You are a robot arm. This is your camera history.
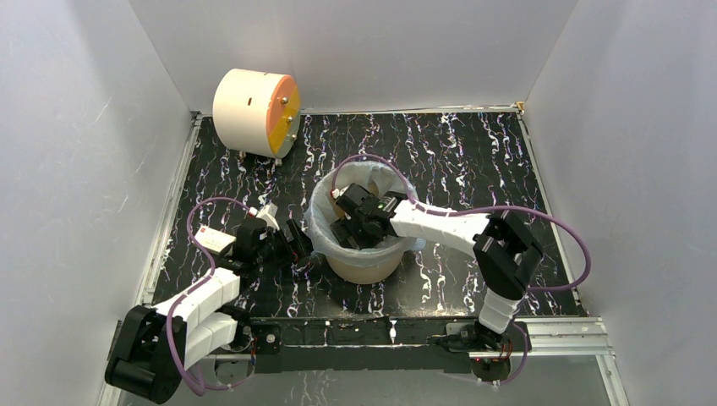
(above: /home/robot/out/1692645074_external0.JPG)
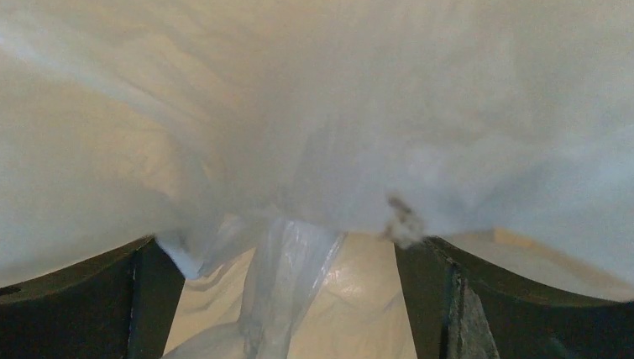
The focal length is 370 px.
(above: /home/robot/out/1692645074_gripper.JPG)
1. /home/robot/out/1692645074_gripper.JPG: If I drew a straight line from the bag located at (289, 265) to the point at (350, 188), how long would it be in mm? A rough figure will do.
45
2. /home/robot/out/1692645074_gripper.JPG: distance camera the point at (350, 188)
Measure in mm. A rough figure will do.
166
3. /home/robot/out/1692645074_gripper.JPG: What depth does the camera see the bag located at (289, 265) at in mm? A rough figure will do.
167
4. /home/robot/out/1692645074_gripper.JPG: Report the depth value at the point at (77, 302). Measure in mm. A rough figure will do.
74
